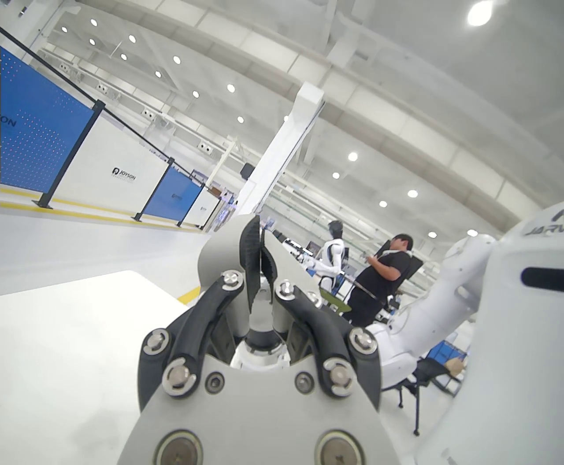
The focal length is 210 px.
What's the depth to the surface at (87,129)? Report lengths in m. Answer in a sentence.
Along the camera's viewing axis, the surface at (87,129) is 1.95 m out.

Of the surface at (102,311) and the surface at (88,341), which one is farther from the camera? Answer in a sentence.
Measured from the camera, the farther of the surface at (88,341) and the surface at (102,311) is the surface at (102,311).

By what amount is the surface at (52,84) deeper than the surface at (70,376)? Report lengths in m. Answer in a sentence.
Compared with the surface at (70,376), the surface at (52,84) is farther from the lens by 1.16 m.

